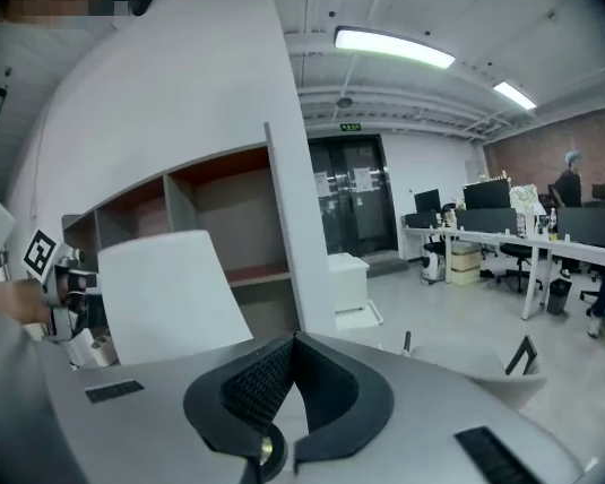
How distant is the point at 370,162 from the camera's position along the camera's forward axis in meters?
2.954

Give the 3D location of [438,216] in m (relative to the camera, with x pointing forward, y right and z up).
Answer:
(2.112, 1.989, 0.380)

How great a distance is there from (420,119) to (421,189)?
1.371m

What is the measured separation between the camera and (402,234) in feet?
10.031

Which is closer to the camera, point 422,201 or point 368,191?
point 422,201

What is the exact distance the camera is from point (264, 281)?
0.362 meters

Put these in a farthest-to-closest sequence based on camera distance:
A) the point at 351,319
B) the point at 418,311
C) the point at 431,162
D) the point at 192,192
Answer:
the point at 431,162 → the point at 418,311 → the point at 351,319 → the point at 192,192

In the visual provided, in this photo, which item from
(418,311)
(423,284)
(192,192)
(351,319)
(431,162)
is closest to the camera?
(192,192)

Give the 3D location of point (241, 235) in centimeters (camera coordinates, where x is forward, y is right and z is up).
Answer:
(47.9, -17.7, 1.8)

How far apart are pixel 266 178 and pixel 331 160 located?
290.5cm

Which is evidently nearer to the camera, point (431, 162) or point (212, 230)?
point (212, 230)

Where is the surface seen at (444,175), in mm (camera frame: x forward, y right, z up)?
(2883, 3019, 1416)

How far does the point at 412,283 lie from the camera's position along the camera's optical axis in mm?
2301

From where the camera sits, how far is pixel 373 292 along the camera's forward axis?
232.2 cm

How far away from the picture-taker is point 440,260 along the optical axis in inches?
83.56

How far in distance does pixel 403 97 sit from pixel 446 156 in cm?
189.2

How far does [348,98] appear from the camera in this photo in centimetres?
191.8

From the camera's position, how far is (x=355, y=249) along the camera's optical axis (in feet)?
10.419

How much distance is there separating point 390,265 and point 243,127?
313.3cm

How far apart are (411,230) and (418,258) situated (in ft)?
2.593

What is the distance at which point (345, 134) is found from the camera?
2.809 m

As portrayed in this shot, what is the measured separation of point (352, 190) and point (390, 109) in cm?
158.6

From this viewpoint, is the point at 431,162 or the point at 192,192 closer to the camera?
the point at 192,192
